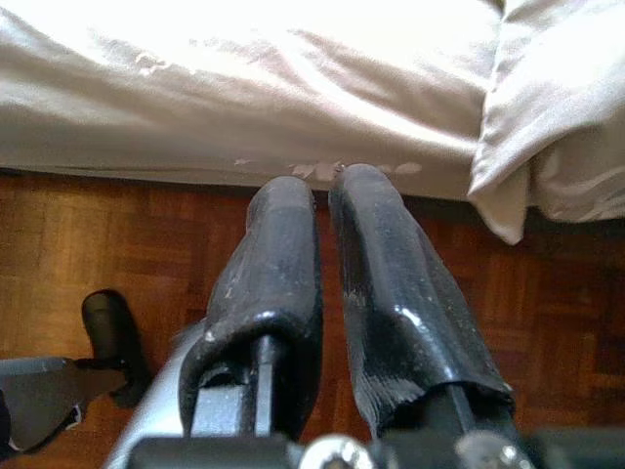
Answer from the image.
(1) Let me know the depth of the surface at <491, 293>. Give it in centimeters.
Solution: Roughly 76.4 cm.
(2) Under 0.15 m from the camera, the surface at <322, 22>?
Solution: No.
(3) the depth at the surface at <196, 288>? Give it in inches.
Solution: Roughly 27.4 in.
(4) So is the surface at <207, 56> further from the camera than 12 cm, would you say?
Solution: Yes.
